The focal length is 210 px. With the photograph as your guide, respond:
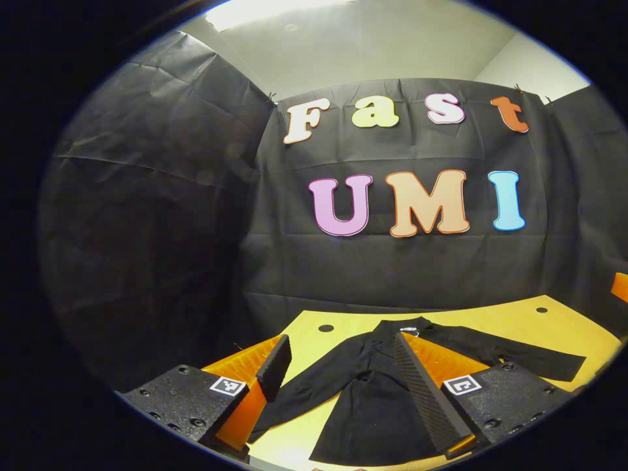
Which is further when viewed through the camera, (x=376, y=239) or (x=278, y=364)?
(x=376, y=239)

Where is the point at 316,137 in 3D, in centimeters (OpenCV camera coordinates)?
(-0.1, -56.8, 95.6)

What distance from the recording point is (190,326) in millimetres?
595

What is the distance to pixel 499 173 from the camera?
22.14 inches

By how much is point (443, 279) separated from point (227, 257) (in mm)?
960

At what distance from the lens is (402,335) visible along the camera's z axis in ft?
0.40

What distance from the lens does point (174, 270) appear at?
57.2 cm

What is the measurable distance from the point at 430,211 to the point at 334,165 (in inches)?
19.44

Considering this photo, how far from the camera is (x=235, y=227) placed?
96.1 centimetres

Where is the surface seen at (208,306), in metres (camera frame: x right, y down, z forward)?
(-0.447, 0.323, 0.730)

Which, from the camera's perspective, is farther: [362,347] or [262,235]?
[262,235]

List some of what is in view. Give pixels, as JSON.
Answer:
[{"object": "black long-sleeved cloth garment", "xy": [370, 405]}, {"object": "yellow wooden table", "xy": [555, 330]}]

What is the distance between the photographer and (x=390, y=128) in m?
0.80

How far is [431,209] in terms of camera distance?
730 mm

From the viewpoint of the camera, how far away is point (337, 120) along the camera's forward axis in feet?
3.01

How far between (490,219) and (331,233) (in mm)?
705

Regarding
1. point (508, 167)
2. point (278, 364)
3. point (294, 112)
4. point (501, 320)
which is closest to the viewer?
point (278, 364)

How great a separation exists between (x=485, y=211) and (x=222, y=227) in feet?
3.69
